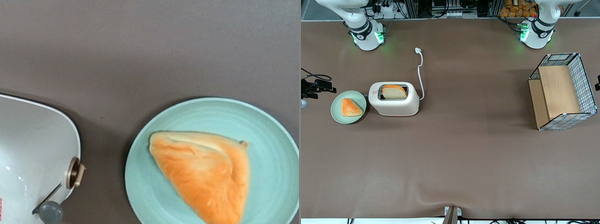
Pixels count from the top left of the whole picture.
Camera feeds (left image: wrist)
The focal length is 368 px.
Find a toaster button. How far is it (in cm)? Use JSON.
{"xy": [48, 213], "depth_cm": 34.4}
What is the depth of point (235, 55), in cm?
39.7
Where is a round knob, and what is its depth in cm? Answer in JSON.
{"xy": [74, 172], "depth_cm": 43.8}
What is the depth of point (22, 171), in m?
0.333
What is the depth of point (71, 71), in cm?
45.0
